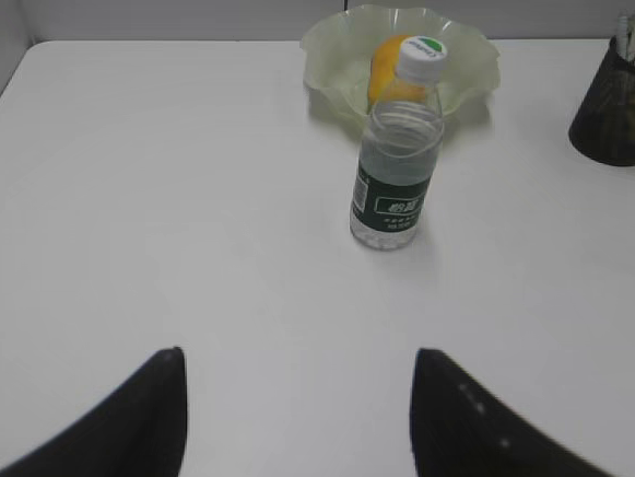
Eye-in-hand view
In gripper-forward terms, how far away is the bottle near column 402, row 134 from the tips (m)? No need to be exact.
0.27
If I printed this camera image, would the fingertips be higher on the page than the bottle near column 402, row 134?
no
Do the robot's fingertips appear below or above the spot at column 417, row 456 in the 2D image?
above
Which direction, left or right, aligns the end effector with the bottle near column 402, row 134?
right
